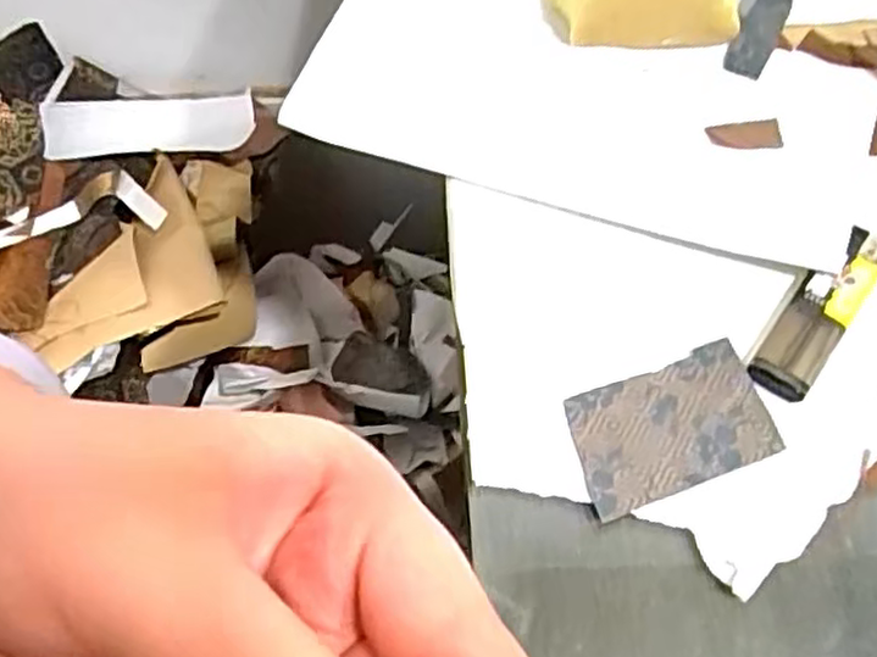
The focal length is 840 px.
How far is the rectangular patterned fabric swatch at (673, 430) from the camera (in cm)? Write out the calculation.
Edges: (579, 463), (758, 392)
True size ~ 7.1 cm
Size in the image = sqrt((758 - 579)**2 + (463 - 392)**2) = 193 px
Distance from the camera = focal length * true size / size in the image = 840 * 7.1 / 193 = 30.9 cm
